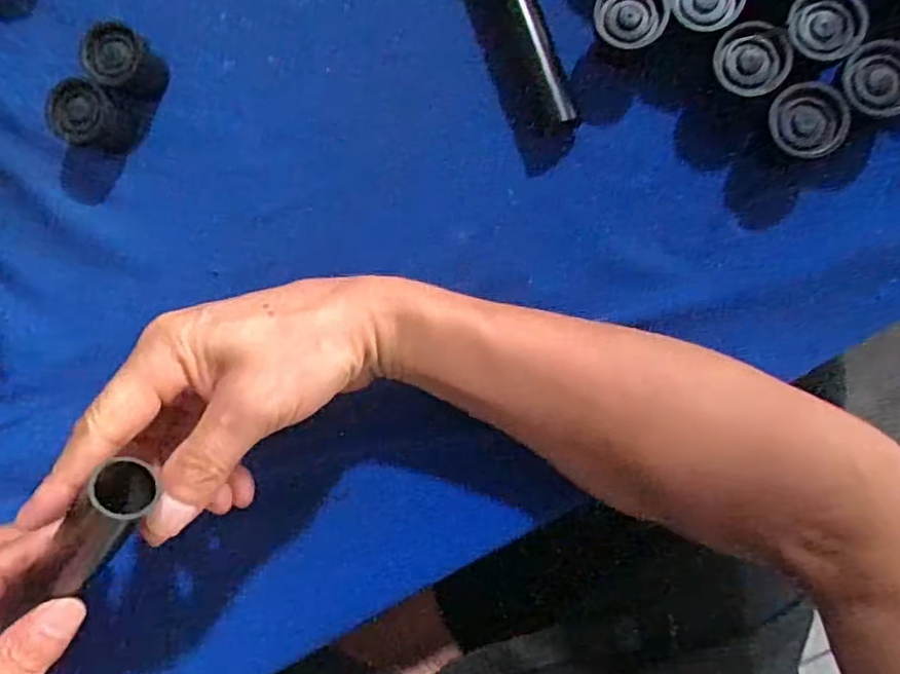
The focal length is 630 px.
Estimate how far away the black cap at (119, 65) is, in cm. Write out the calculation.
Edge pixels: (83, 38), (168, 84)
Actual span ≈ 5.4 cm
Span in pixels = √((168 − 83)² + (84 − 38)²) = 97 px
Depth = focal length × actual span ÷ span in pixels = 630 × 5.4 ÷ 97 = 35.1 cm
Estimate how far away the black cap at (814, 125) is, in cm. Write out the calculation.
Edge pixels: (767, 120), (851, 120)
Actual span ≈ 3.9 cm
Span in pixels = 851 − 767 = 84 px
Depth = focal length × actual span ÷ span in pixels = 630 × 3.9 ÷ 84 = 29.2 cm
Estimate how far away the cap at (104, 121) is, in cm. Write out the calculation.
Edge pixels: (48, 95), (138, 144)
Actual span ≈ 5.8 cm
Span in pixels = √((138 − 48)² + (144 − 95)²) = 102 px
Depth = focal length × actual span ÷ span in pixels = 630 × 5.8 ÷ 102 = 35.8 cm
